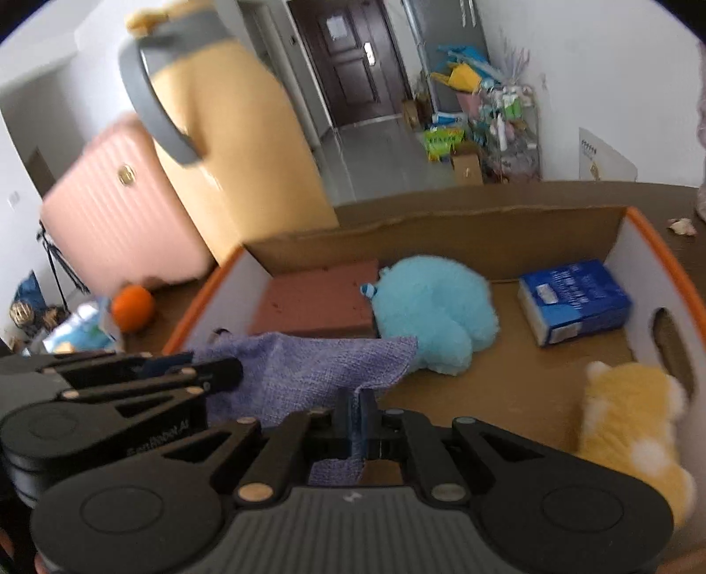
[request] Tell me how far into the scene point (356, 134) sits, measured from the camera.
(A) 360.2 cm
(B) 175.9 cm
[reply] (A)
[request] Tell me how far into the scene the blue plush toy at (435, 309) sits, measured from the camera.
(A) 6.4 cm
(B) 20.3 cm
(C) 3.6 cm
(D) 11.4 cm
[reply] (B)
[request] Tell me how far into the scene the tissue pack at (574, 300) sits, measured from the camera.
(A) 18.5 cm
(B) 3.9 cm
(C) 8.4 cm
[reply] (A)
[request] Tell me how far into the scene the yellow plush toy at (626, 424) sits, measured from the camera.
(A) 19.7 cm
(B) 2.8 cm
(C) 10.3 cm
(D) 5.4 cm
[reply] (C)
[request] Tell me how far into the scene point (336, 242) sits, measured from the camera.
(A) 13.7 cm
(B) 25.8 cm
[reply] (B)
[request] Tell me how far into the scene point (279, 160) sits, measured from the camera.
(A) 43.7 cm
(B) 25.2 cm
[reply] (B)
